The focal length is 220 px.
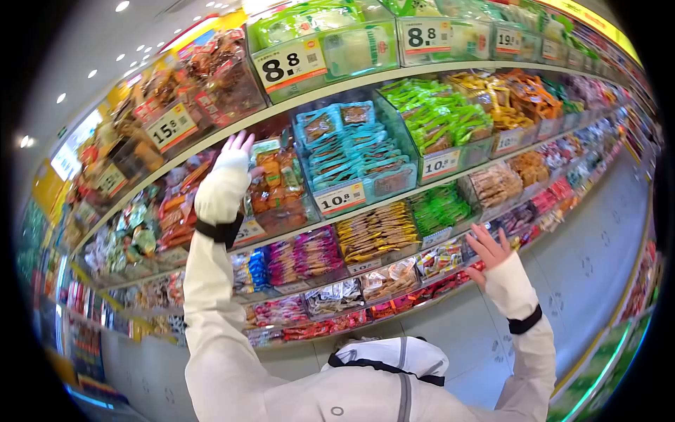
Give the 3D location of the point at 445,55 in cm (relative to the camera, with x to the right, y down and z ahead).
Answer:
(17.9, -25.3, 27.7)

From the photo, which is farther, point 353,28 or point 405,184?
point 405,184

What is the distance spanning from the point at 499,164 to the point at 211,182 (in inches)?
32.70

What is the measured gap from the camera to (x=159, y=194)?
456 millimetres

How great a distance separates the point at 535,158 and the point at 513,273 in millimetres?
664

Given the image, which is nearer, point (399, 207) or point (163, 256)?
point (163, 256)

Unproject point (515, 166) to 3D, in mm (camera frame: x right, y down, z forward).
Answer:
(608, -126, 566)

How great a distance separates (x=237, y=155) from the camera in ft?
1.079

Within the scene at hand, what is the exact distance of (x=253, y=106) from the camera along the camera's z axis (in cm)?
29.5

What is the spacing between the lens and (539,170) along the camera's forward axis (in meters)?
0.554

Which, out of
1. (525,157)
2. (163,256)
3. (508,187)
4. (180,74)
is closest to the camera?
(180,74)

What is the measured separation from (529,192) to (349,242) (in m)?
0.708

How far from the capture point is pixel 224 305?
0.273 meters

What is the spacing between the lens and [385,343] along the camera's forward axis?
486 millimetres

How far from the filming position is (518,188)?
544 mm

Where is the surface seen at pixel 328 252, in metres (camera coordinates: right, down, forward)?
(-0.032, 0.129, 0.556)

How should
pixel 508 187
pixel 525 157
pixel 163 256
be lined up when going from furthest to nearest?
pixel 525 157, pixel 508 187, pixel 163 256

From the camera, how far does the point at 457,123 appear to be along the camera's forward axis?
369mm

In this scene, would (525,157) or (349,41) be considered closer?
(349,41)

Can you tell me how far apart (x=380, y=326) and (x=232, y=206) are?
1.273 metres

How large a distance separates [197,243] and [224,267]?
59mm

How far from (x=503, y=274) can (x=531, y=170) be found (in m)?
0.587

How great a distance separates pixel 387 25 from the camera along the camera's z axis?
0.749 feet
